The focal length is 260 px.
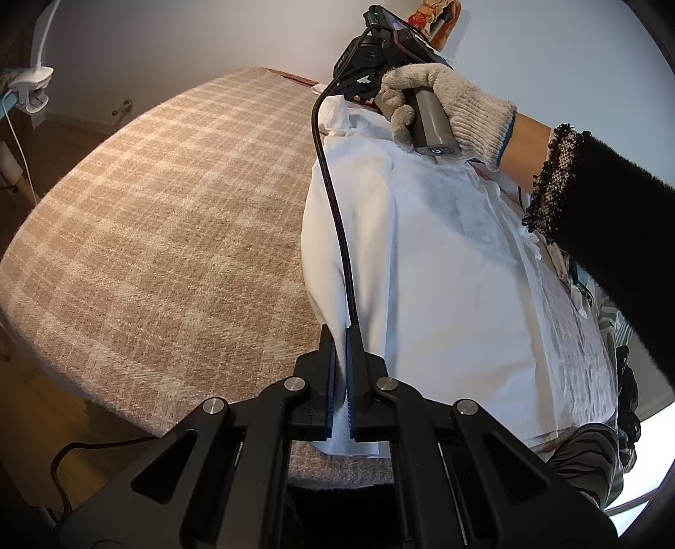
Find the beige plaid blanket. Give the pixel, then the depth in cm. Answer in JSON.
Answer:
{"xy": [168, 232], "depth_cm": 15.5}

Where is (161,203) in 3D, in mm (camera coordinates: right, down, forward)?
(-138, -52, 164)

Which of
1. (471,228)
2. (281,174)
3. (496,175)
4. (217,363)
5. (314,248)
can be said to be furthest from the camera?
(496,175)

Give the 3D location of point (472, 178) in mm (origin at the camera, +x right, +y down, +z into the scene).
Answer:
(273, -190, 469)

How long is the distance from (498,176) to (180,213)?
74.7 centimetres

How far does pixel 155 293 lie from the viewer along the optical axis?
0.13 m

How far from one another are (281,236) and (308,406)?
0.14m

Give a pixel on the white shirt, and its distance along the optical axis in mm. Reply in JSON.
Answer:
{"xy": [443, 274], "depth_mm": 238}

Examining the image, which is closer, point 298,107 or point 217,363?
point 217,363

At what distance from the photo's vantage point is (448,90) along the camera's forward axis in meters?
0.17

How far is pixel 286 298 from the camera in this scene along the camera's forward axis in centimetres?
16.1

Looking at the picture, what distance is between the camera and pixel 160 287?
133mm

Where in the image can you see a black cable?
(333, 202)

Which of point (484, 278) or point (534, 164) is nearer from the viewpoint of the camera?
point (534, 164)

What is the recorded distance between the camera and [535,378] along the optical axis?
21.8 cm

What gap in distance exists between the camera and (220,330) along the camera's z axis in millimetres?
135

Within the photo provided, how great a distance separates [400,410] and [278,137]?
29.2 cm

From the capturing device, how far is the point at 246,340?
0.449 feet

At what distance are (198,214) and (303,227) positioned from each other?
8.1cm

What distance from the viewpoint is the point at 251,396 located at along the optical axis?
119 millimetres
